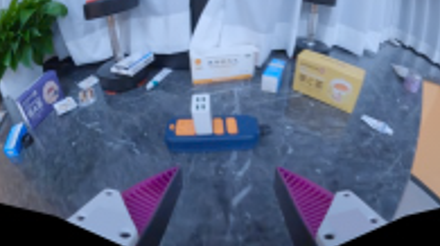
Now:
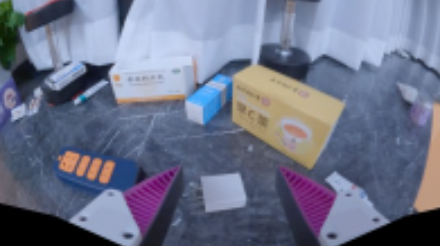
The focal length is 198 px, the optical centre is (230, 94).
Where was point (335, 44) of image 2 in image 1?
[342, 36]
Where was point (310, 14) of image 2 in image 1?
[326, 14]
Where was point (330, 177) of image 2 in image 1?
[362, 116]
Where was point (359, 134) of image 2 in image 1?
[372, 95]
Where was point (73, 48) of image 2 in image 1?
[132, 40]
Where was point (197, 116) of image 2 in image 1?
[271, 86]
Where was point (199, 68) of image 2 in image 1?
[260, 54]
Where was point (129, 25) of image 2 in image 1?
[205, 20]
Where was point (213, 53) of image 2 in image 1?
[268, 43]
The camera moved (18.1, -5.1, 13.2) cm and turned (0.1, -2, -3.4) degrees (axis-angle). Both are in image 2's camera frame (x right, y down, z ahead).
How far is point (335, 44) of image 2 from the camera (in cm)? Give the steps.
Match in image 1: (342, 36)
Lens distortion: too large to triangulate
Depth by eye ~ 62.5 cm
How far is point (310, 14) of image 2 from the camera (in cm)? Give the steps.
Match in image 1: (326, 14)
Lens distortion: too large to triangulate
Depth by eye ~ 52.7 cm
